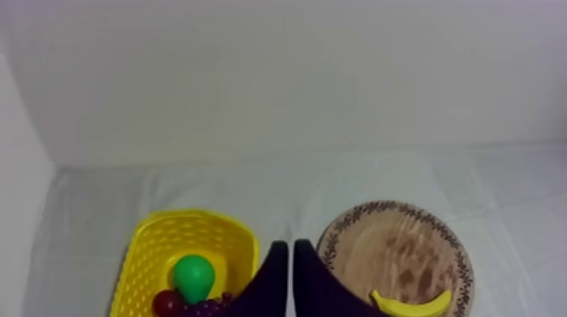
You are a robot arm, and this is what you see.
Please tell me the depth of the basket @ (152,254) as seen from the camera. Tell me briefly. Looks like 0.461 m.
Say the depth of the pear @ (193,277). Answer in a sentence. Its depth is about 0.455 m.
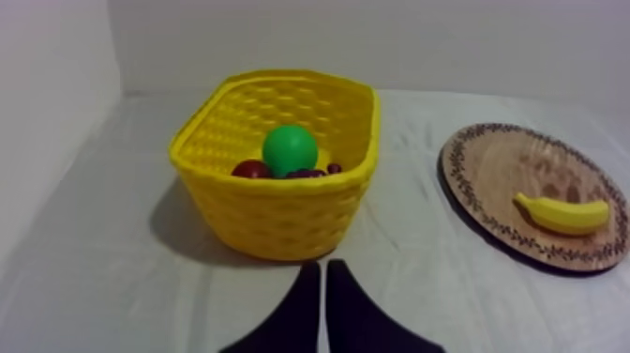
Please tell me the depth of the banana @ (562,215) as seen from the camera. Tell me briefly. Looks like 0.330 m.
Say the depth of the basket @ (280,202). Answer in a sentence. Its depth is about 0.272 m.
